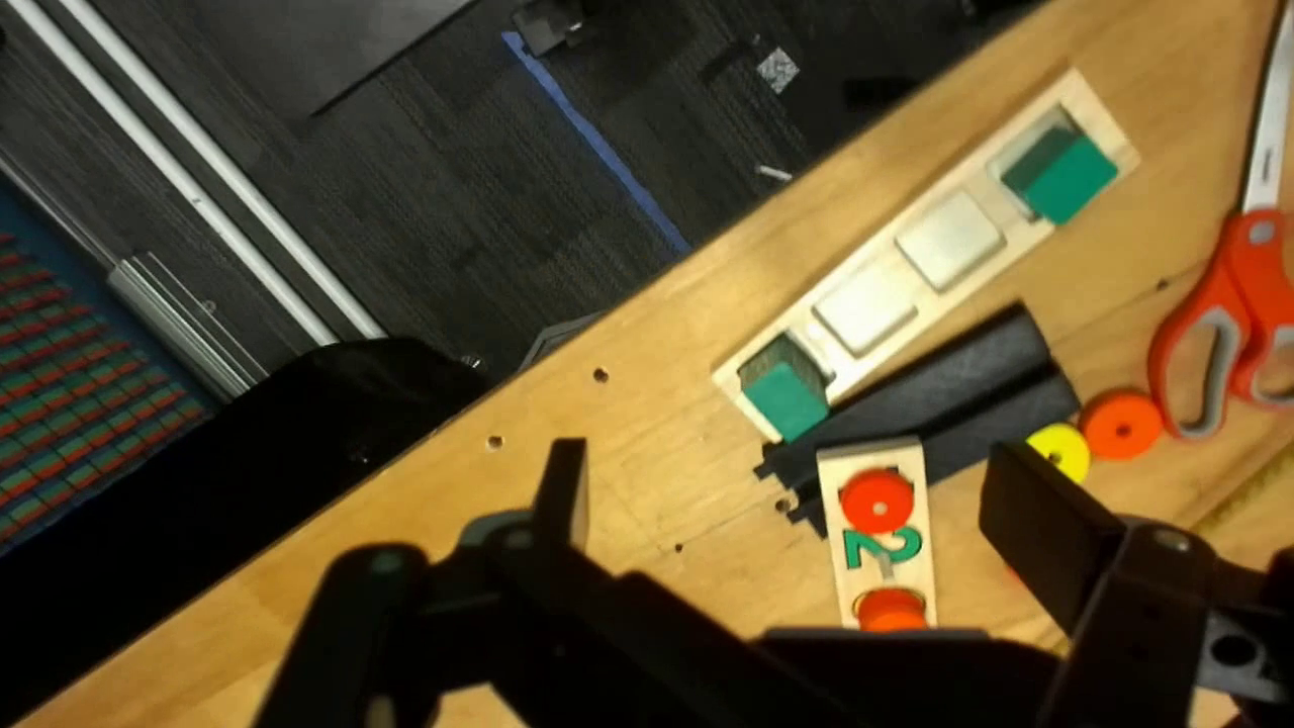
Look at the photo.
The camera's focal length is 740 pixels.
what depth is the wooden tray seen at (904, 270) at
Close to 364 mm.
How far from the camera would you say the black strip seen at (941, 395) is?
383 mm.
How far should the jaws open to grab the red round block seen at (877, 502)?
Something like 37 mm.
Please report the distance between the lens and the small peg board seen at (914, 579).
416 mm.
